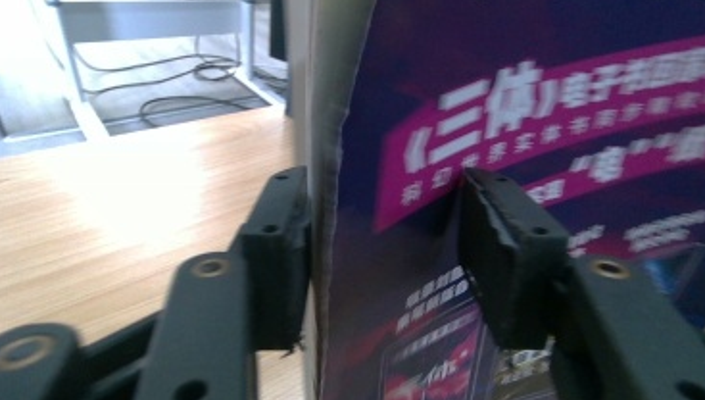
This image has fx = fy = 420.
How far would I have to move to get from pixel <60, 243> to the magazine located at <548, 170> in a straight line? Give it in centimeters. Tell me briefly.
It comes to 31.8 centimeters.
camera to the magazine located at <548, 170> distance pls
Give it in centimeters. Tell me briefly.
I'd say 12.9 centimeters.
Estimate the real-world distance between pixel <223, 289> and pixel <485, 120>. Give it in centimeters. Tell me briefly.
Around 8.1 centimeters, point to point.
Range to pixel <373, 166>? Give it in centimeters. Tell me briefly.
Approximately 10.1 centimeters.
